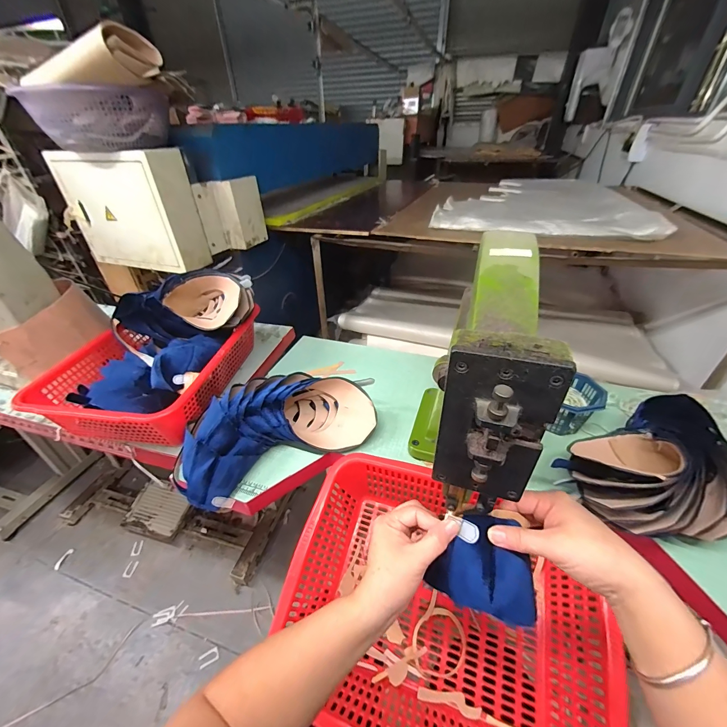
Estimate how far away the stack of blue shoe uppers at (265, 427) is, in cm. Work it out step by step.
Opposite edges: (174, 483), (368, 395)
True size: about 39.2 cm
Apparent size = sqrt((368 - 174)^2 + (483 - 395)^2) = 213 px
Focal length: about 320 px
Distance from the camera = focal length * true size / apparent size = 320 * 39.2 / 213 = 58.9 cm
